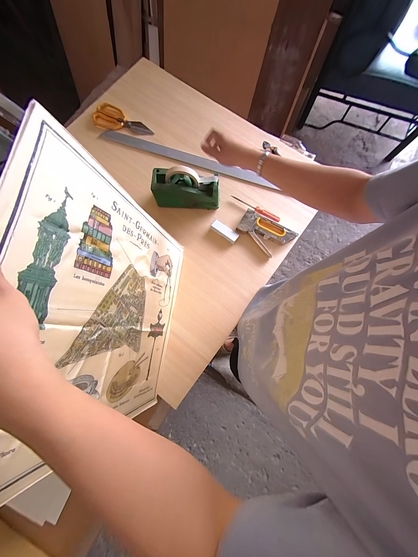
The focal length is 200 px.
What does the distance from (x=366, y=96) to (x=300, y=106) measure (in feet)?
1.347

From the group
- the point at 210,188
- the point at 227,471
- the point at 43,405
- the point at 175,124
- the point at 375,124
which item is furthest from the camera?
the point at 375,124

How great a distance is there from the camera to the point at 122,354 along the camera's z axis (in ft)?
1.335

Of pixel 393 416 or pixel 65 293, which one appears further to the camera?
pixel 65 293

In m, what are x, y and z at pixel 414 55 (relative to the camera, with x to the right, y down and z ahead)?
(1.119, -1.211, 1.103)

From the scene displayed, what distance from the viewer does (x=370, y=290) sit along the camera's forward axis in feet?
0.775

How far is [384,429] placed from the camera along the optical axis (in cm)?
17.0

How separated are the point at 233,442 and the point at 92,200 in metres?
1.461

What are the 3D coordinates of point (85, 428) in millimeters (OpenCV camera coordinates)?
(-104, 126, 171)

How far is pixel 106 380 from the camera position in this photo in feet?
1.227

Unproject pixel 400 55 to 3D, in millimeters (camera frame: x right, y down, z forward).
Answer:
(1160, -1349, 1227)

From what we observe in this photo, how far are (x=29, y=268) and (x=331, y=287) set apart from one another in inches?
15.57

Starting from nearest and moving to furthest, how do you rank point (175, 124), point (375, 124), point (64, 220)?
point (64, 220), point (175, 124), point (375, 124)

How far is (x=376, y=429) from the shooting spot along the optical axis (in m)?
0.175

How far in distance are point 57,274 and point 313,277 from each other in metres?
0.424

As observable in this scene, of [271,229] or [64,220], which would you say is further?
[271,229]

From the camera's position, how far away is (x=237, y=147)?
452 millimetres

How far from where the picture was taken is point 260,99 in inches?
48.97

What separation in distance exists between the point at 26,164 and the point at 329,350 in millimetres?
418

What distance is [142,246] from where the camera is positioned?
17.33 inches

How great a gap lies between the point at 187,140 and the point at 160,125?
122mm

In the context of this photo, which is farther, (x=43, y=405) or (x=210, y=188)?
(x=210, y=188)

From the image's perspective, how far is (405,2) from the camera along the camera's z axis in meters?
1.078
